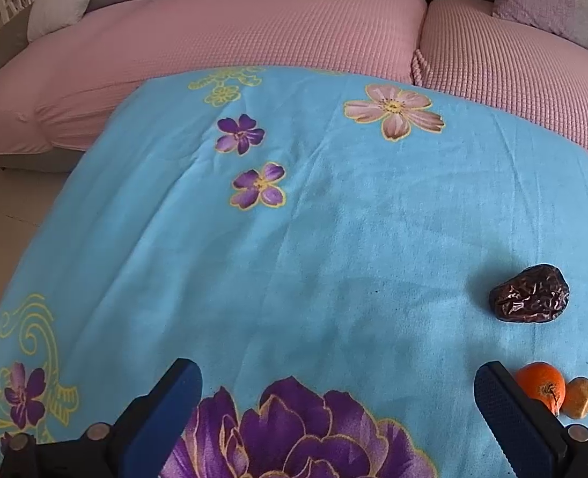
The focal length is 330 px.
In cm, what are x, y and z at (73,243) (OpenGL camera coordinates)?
(-17.8, 0.1, -22.2)

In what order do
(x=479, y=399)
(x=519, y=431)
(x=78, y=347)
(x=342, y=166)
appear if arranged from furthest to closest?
1. (x=342, y=166)
2. (x=78, y=347)
3. (x=479, y=399)
4. (x=519, y=431)

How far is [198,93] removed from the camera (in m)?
0.31

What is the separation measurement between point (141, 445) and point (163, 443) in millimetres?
13

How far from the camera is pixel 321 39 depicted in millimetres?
391

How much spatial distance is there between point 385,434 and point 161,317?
147mm

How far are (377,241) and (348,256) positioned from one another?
0.02m

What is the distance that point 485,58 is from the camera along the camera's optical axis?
0.35 metres

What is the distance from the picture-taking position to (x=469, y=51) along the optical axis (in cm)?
36.7

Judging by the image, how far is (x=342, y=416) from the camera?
153mm

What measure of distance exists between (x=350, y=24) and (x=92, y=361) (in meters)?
0.50

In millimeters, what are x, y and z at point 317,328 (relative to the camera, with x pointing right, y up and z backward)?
(13, -50, -181)

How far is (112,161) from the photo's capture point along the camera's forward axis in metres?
0.27

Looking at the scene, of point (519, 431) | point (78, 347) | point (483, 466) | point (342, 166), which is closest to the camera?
point (519, 431)

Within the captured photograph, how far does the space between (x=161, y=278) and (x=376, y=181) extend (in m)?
0.16

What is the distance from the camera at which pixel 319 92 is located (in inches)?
11.47

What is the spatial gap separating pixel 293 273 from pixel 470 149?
0.18m

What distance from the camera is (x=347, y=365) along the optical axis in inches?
6.65

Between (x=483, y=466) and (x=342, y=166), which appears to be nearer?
(x=483, y=466)

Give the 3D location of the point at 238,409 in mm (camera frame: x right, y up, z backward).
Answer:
(-32, -90, -158)

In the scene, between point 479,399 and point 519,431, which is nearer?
point 519,431

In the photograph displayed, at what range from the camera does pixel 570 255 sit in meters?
0.19

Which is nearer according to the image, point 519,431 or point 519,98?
point 519,431
